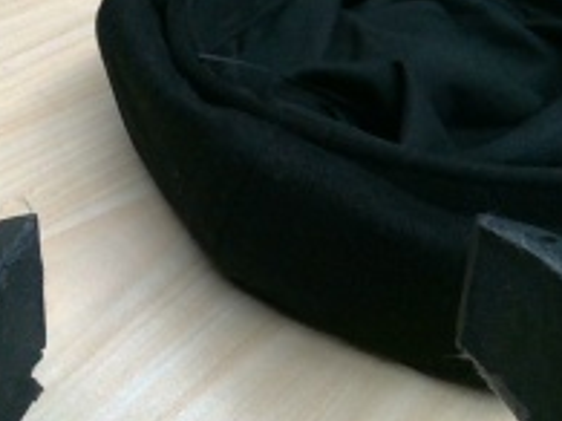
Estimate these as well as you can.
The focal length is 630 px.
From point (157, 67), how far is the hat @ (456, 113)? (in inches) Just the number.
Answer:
4.3
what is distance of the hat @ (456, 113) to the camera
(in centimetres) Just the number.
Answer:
22.9
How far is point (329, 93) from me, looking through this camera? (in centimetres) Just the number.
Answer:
21.6
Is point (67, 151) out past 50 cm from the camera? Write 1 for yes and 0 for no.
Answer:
0
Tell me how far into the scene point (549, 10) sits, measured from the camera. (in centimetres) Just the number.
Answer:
28.8
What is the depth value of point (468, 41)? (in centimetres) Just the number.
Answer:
25.1
